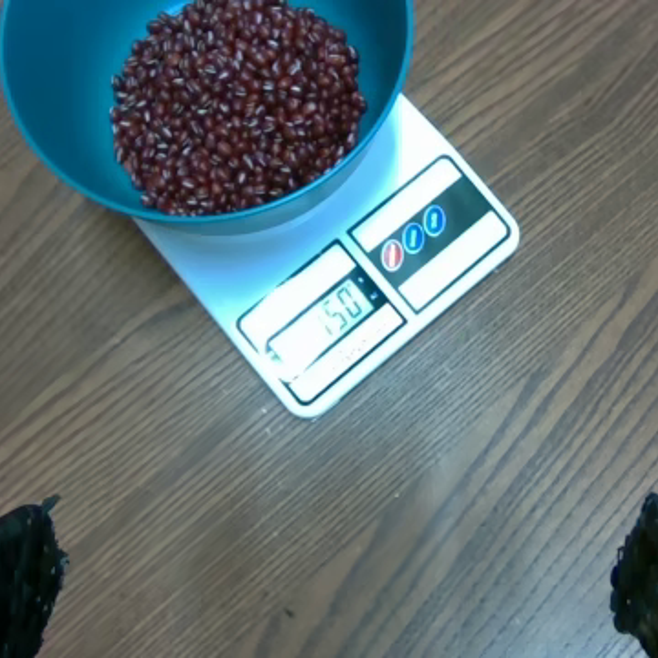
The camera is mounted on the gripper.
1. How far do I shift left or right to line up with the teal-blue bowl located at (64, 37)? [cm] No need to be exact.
Left by 13 centimeters.
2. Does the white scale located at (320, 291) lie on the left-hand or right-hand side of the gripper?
Left.
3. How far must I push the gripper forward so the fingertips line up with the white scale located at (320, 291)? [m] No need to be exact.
0.21 meters.
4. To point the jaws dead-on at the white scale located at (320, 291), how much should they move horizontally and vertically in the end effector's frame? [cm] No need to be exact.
Left by 1 centimeter, then down by 4 centimeters.
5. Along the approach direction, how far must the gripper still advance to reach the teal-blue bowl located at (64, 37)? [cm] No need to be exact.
23 centimeters.
